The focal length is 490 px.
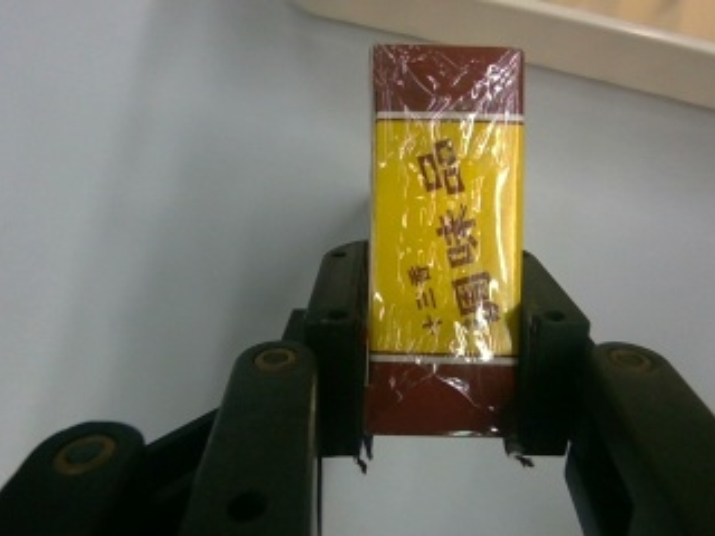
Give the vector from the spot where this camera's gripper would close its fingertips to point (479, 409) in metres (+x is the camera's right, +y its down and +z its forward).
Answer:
(0.006, 0.016, -0.032)

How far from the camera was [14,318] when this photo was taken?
20.4 cm

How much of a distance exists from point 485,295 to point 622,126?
0.152 m

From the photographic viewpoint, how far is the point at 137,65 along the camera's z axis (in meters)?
0.203

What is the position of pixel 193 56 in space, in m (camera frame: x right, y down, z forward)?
(-0.067, -0.087, 0.202)

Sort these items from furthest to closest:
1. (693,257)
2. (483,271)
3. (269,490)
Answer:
1. (693,257)
2. (483,271)
3. (269,490)

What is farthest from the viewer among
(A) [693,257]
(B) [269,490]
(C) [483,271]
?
(A) [693,257]

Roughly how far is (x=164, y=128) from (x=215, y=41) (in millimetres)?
42

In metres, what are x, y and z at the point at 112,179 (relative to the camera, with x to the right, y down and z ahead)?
(-0.100, -0.036, 0.203)

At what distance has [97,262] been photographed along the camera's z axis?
0.663ft

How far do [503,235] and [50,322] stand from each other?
195mm

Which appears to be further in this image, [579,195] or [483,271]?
[579,195]

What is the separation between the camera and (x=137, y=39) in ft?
0.667

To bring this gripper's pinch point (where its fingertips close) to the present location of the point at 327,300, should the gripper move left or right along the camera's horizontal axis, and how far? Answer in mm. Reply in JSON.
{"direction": "left", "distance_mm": 20}

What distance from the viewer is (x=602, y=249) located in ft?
0.623

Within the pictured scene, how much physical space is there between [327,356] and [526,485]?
15.2 cm

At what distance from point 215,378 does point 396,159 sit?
14.7cm

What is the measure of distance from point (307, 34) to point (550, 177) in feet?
0.377

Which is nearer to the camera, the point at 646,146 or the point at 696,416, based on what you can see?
the point at 696,416

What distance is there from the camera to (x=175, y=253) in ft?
0.658

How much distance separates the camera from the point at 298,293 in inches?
7.76

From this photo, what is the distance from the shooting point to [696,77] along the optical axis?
157 mm

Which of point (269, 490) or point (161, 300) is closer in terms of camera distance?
point (269, 490)

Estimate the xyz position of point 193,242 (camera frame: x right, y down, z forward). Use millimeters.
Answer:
(-66, -10, 200)

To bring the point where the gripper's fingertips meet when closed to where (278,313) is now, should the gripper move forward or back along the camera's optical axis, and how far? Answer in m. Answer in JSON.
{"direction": "forward", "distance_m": 0.084}

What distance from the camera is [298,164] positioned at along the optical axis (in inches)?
7.80

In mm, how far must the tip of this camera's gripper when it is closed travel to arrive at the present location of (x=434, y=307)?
32
